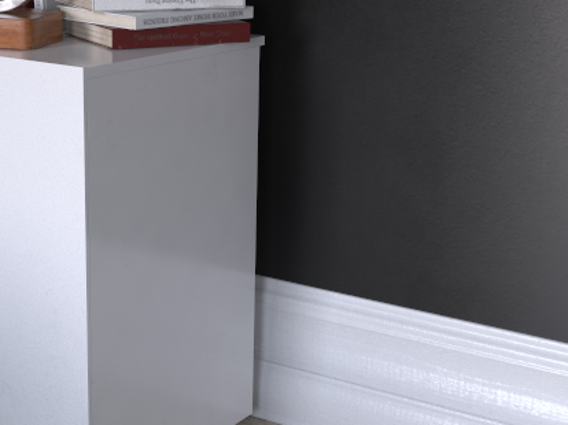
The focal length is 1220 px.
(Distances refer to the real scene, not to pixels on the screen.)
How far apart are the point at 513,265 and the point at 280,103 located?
61cm

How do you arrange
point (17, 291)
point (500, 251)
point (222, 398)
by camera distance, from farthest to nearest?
point (222, 398) > point (500, 251) > point (17, 291)

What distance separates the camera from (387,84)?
2483 millimetres

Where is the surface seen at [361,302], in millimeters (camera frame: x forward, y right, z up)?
(2625, 167, -193)

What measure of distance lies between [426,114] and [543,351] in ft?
1.74

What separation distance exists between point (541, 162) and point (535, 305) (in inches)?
11.4

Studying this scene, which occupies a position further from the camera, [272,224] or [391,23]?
[272,224]

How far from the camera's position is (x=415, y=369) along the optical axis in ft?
8.45

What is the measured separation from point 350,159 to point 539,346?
0.55 metres

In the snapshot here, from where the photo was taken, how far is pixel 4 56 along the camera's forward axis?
2.13 metres

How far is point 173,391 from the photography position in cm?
244

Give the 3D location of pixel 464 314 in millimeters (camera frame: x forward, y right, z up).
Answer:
(2509, 372, -210)

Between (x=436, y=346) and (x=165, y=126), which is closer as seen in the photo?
(x=165, y=126)

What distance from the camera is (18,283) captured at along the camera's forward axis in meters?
2.23

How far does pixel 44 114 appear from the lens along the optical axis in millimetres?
2109

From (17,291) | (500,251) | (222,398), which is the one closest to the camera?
(17,291)

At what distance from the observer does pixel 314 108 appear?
2588 mm

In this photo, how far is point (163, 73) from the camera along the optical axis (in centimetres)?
224

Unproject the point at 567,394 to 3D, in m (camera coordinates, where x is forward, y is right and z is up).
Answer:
(2.40, 0.56, -0.36)

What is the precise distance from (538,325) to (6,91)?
1125mm

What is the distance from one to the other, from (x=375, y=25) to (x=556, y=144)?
44cm

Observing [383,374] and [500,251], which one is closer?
[500,251]

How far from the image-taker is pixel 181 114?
231 centimetres
